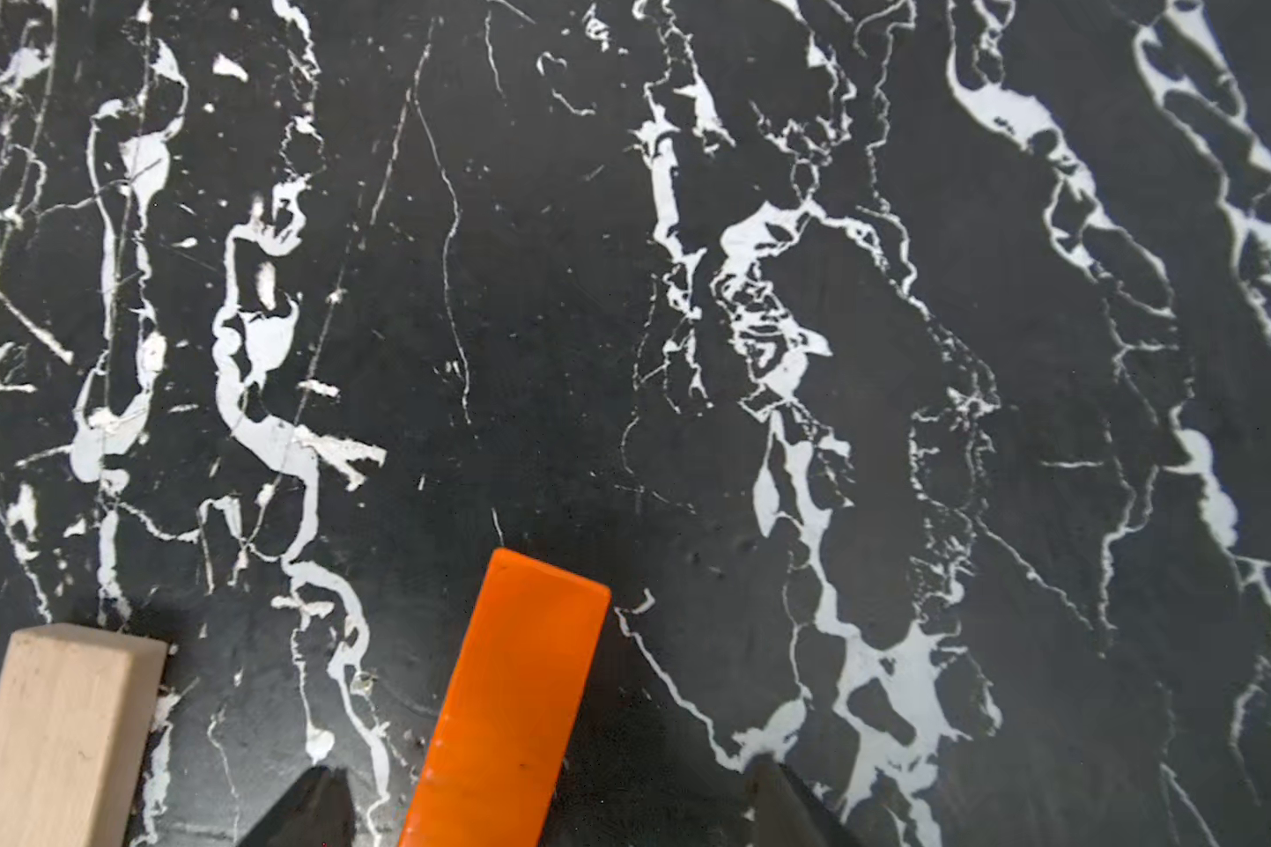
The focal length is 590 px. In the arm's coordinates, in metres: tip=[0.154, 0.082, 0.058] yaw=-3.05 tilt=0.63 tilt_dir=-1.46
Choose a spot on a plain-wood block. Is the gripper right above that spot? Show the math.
Plain-wood block: at (49, 788)
Where the gripper would land: (556, 728)
Error right in the picture ~ -0.114 m
Error up in the picture ~ -0.013 m
Picture right, in the arm's axes = (cos(yaw), sin(yaw)) = (cos(-3.05), sin(-3.05)) = (-0.996, -0.091)
Picture up, in the arm's axes = (-sin(yaw), cos(yaw)) = (0.091, -0.996)
Move = error right * picture right + error up * picture up = -0.114 * (-0.996, -0.091) + (-0.013) * (0.091, -0.996) = (0.112, 0.023) m
Goal = tip + move = (0.154, 0.082) + (0.112, 0.023) = (0.266, 0.105) m
Distance to move = sqrt(0.112**2 + 0.023**2) = 0.114 m
Lined up (within 0.02 m)? 0.114 >= 0.02, so no
